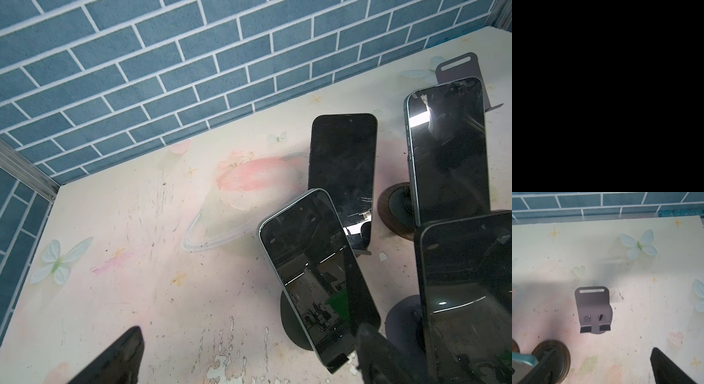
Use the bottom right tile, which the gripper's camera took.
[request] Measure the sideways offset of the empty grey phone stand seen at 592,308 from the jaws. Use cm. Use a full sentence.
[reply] Relative to the jaws, the side-to-side position of the empty grey phone stand seen at 592,308 is 1.6 centimeters to the left.
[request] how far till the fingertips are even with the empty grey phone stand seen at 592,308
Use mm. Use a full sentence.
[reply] Only counting the approach direction, the empty grey phone stand seen at 592,308 is forward of the fingertip plane by 104 millimeters.
